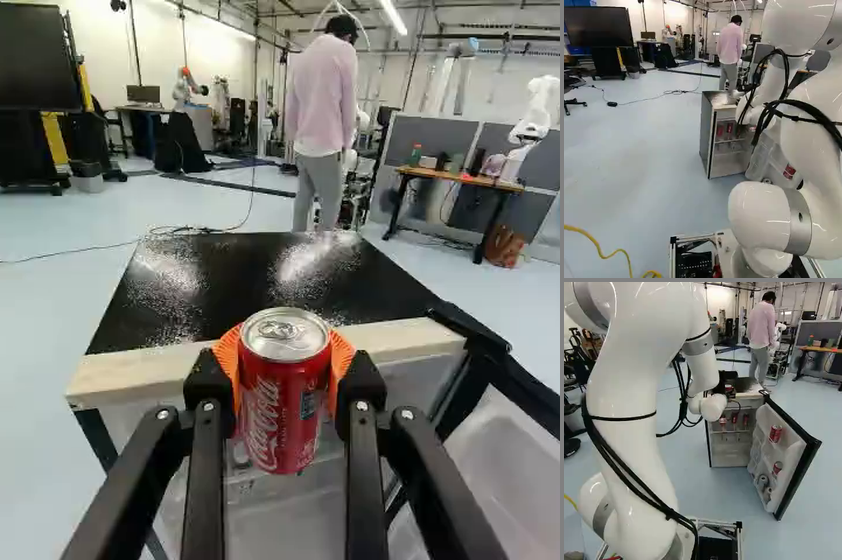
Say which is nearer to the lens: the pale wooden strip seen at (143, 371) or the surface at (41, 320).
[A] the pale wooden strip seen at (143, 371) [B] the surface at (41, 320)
[A] the pale wooden strip seen at (143, 371)
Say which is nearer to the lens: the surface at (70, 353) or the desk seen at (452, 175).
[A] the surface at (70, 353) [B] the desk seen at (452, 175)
[A] the surface at (70, 353)
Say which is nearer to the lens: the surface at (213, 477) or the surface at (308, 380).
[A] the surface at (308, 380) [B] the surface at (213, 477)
[B] the surface at (213, 477)
